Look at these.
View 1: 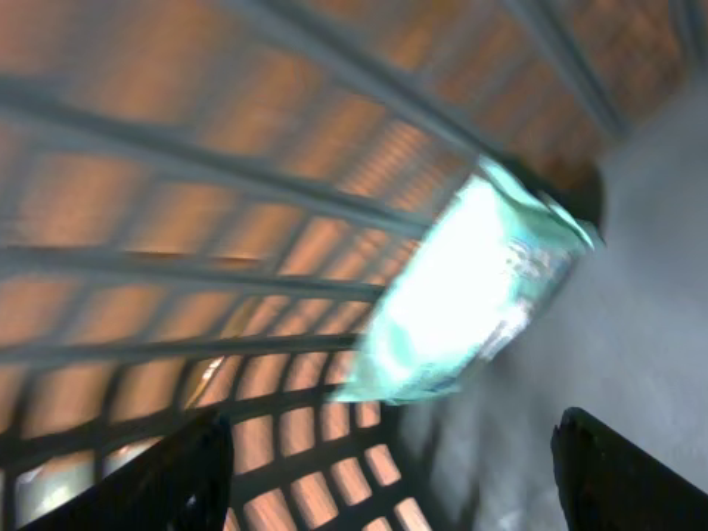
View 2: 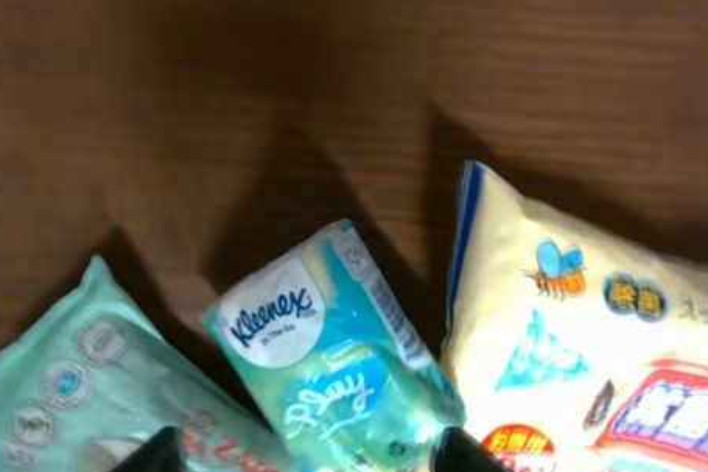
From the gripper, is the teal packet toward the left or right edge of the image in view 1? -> right
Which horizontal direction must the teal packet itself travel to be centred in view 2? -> right
